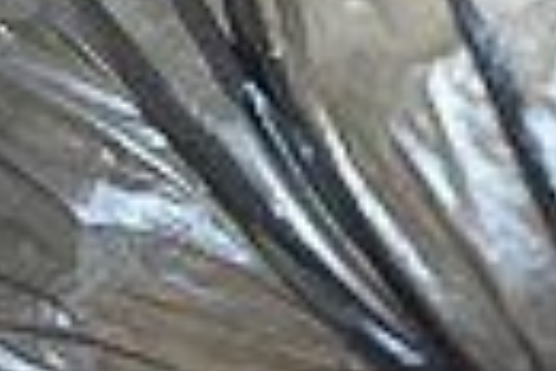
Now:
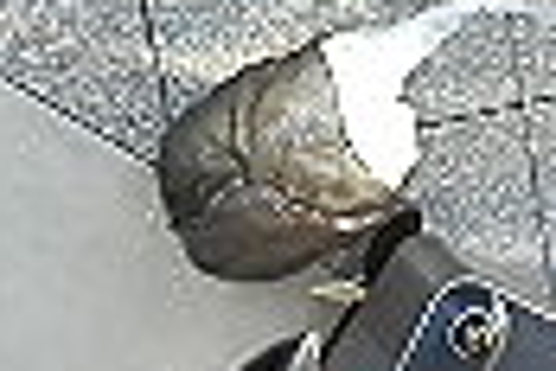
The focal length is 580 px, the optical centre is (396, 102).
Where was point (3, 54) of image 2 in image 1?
out of view
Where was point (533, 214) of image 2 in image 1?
hidden
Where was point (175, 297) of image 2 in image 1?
hidden
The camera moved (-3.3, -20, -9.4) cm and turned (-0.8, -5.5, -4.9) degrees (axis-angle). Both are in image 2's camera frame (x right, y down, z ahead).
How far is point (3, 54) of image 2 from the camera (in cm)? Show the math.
Match in image 1: out of view, so can't triangulate
Depth by eye ≈ 79.3 cm
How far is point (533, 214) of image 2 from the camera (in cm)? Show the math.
Match in image 1: hidden, so can't triangulate
Depth by eye ≈ 101.5 cm
